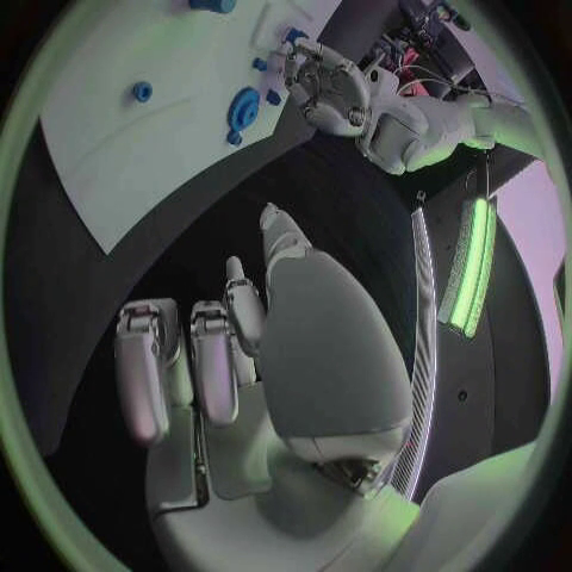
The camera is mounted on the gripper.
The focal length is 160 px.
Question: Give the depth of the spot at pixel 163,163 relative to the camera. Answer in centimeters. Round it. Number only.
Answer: 14

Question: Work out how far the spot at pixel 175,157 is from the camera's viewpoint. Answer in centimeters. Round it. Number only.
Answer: 15

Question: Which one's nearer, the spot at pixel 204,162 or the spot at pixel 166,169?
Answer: spot at pixel 166,169

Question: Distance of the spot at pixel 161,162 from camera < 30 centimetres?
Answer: Yes

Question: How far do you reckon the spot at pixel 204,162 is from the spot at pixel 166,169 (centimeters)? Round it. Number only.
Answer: 7

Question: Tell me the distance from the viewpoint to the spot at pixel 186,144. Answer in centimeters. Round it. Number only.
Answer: 16

